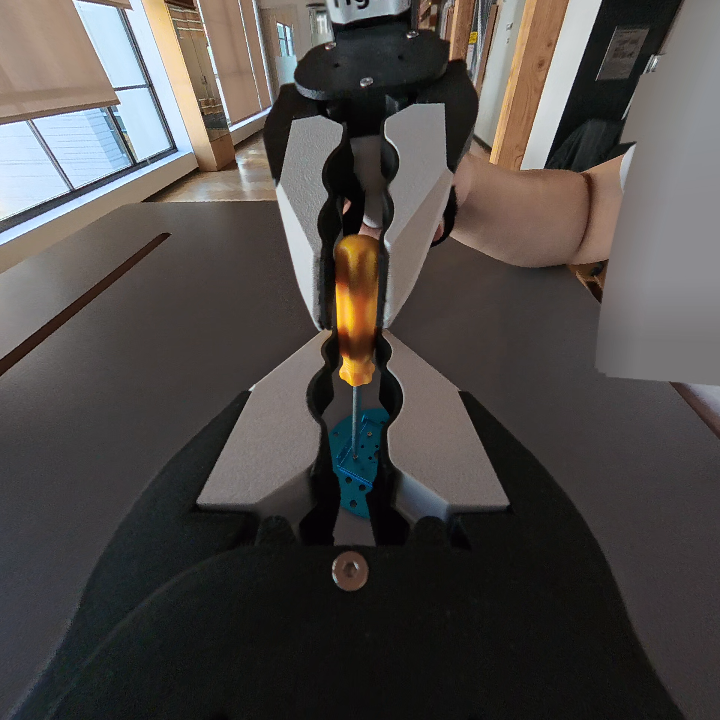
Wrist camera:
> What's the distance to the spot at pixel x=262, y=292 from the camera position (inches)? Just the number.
14.2
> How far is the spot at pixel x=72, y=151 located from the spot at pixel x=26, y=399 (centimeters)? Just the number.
507.7
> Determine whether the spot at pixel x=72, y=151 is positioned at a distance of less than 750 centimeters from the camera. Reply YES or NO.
YES.
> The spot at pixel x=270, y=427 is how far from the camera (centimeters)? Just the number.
8.3
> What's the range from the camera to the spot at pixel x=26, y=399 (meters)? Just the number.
0.254
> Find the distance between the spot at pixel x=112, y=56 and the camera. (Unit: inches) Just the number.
157.4
